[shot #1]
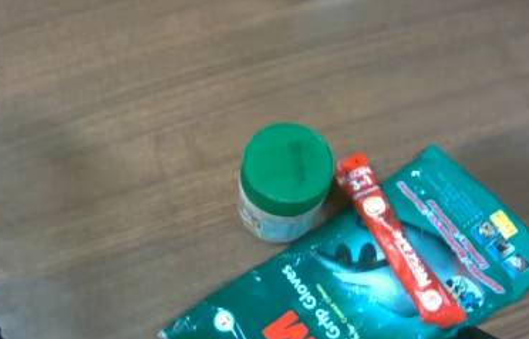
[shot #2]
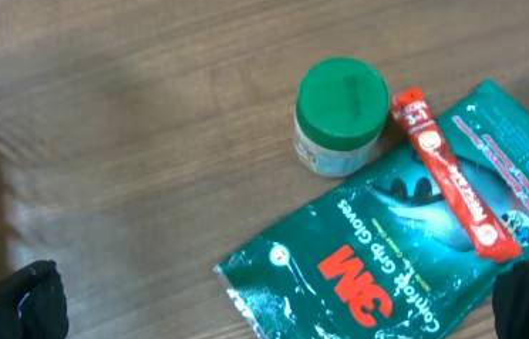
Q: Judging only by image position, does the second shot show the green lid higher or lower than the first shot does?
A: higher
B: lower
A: A
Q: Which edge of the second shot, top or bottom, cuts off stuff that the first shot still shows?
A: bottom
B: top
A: B
